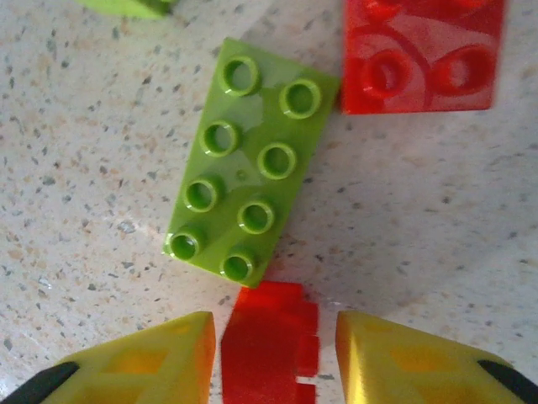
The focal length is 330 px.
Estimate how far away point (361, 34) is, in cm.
6.8
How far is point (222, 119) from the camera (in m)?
0.085
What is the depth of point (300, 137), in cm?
8.4
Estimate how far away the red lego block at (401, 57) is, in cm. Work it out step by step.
True span ≈ 3.0 cm
Endpoints: (345, 57), (498, 57)
Span in the image = 498 - 345 = 153 px
Distance = focal length × true span / span in the image = 330 × 3.0 / 153 = 6.5 cm
